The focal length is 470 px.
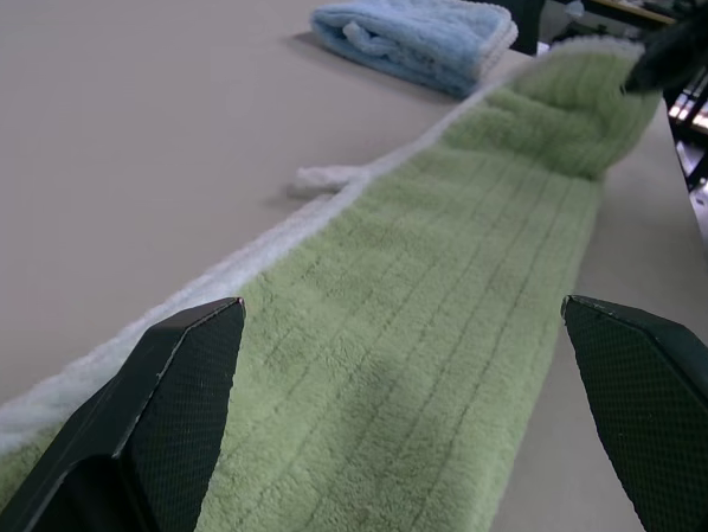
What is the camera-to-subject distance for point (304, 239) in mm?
183

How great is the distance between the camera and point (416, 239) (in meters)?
0.20

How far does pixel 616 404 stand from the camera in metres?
0.08

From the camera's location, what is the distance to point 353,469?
12.0 cm

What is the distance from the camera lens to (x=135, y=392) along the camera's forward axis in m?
0.06

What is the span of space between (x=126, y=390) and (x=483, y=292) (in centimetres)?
15.0

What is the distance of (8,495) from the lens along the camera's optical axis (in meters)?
0.10

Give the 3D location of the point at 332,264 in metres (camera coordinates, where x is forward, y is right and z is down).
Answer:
(0.177, -0.008, 0.000)

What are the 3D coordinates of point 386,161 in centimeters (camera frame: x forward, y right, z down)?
(25.3, 1.8, -5.6)

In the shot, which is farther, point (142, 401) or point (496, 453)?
point (496, 453)

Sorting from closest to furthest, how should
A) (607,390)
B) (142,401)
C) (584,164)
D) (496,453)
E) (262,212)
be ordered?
(142,401), (607,390), (496,453), (262,212), (584,164)

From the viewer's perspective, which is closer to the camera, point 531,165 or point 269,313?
point 269,313

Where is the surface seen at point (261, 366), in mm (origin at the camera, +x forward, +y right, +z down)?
(138, -27, 30)

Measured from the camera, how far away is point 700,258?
0.853ft

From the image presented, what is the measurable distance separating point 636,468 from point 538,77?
0.30 meters

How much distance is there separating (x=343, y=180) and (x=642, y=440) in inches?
6.84

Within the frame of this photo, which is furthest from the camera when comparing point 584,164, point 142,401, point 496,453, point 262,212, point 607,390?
point 584,164

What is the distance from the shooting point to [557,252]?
0.23m

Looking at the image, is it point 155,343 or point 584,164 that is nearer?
point 155,343

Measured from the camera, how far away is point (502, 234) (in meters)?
0.23

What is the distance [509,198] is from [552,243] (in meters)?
0.04

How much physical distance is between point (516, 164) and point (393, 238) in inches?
5.45

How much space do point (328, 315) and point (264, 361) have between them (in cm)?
2.8
